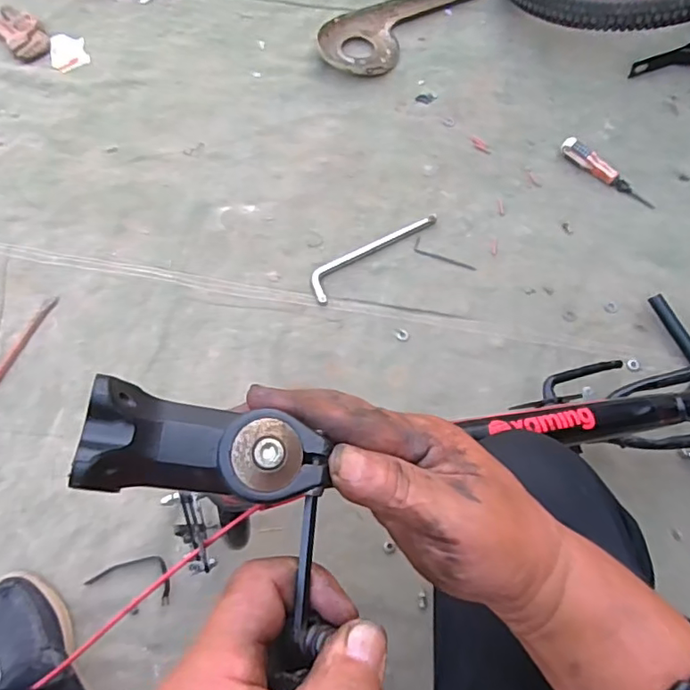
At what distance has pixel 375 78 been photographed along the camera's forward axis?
106.8 centimetres

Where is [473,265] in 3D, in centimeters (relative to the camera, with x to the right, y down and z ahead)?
(21.6, -13.4, 91.6)

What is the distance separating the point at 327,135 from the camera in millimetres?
1014

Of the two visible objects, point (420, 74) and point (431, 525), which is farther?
point (420, 74)

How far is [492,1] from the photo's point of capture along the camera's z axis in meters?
1.134

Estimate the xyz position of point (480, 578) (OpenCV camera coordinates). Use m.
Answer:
(0.056, 0.096, 0.229)

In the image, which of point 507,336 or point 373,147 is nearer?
point 507,336

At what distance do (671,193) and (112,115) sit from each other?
1019 millimetres

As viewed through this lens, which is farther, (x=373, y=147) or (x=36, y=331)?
(x=373, y=147)

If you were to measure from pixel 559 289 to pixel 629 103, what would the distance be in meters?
0.453

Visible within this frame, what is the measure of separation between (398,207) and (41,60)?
0.762m

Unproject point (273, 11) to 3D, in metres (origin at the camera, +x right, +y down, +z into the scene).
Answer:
(-0.151, -0.706, 1.146)

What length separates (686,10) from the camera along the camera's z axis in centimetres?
95.3

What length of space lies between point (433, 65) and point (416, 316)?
1.810 ft

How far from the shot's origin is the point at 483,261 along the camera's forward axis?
91.6 centimetres

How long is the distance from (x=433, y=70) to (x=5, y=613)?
112.7 centimetres

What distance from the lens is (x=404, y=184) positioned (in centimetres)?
97.7

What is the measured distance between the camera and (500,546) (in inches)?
8.85

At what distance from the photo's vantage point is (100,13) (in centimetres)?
111.9

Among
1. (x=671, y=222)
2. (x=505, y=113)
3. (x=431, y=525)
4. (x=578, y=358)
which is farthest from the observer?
(x=505, y=113)

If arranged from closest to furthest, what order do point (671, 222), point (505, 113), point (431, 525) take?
point (431, 525), point (671, 222), point (505, 113)

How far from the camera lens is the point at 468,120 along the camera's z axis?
3.381ft

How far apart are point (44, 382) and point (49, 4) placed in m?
0.820
